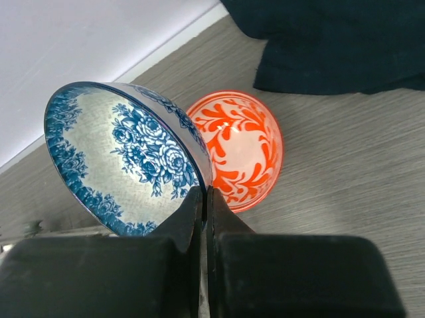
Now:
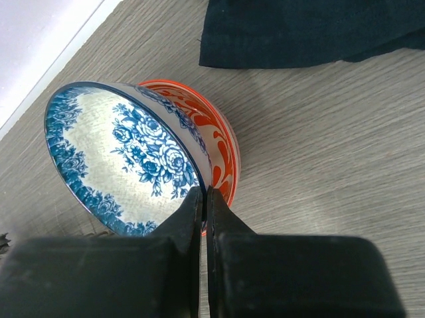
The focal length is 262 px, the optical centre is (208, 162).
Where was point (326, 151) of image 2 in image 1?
[344, 157]
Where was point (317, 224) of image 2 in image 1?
[334, 215]
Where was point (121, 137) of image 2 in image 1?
moved
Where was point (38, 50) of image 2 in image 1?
[115, 64]
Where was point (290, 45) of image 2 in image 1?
[324, 78]
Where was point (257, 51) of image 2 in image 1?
[299, 81]
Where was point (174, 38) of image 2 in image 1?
[234, 66]
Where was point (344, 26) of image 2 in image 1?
[364, 68]
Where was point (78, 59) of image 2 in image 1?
[147, 75]
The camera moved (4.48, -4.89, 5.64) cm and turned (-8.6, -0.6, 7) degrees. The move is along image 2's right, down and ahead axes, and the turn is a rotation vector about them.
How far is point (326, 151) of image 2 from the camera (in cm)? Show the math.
In image 1: (344, 157)
Lens distortion: small
With the camera's turn undone = (344, 157) rotated by (8.6, 0.6, -7) degrees = (346, 100)
Disparity in y = 100 - 151 = -51 px
Pixels from centre = 100 - 162 = -62 px
Depth = (focal length × move down - pixels from centre × move ahead) / disparity = (262 × (-4.89) - (-62) × 5.64) / (-51) = (-1281.18 - (-349.68)) / (-51) = -931.5 / (-51) = 18.3 cm
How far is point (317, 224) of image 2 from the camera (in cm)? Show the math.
In image 1: (334, 215)
Lens distortion: small
With the camera's turn undone = (334, 215) rotated by (8.6, 0.6, -7) degrees = (339, 160)
Disparity in y = 160 - 224 = -64 px
Pixels from centre = 160 - 162 = -2 px
Depth = (focal length × move down - pixels from centre × move ahead) / disparity = (262 × (-4.89) - (-2) × 5.64) / (-64) = (-1281.18 - (-11.28)) / (-64) = -1269.9 / (-64) = 19.8 cm
